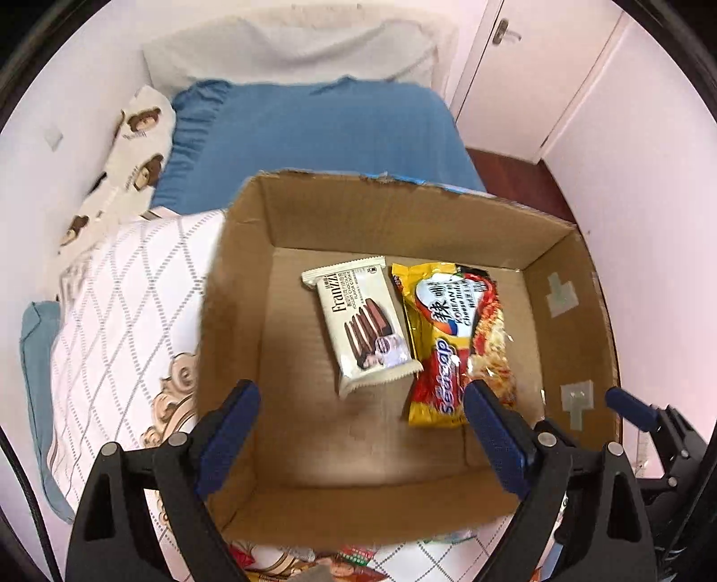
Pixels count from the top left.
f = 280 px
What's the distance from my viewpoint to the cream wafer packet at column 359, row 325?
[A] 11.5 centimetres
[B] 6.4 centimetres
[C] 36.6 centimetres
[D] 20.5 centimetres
D
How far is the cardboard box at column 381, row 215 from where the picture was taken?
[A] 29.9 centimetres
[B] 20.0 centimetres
B
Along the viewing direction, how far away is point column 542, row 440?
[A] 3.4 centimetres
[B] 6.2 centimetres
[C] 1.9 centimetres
B
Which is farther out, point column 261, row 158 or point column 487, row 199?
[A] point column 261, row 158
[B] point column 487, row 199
A
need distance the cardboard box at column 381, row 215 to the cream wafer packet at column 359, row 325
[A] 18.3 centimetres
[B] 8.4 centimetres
B
